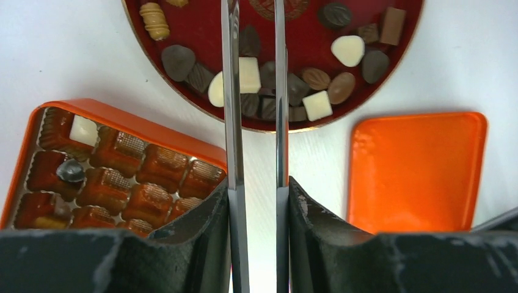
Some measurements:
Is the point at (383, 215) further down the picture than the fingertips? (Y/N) Y.
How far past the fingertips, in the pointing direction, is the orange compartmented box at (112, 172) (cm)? 7.6 cm.
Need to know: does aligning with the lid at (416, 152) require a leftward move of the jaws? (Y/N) N.
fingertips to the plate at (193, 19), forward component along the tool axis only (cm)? 18.9 cm.
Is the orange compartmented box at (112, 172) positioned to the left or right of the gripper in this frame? Left.
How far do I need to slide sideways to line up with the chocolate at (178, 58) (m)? 0.079 m left.
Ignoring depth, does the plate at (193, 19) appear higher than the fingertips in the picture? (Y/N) Y.
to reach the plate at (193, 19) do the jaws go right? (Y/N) N.
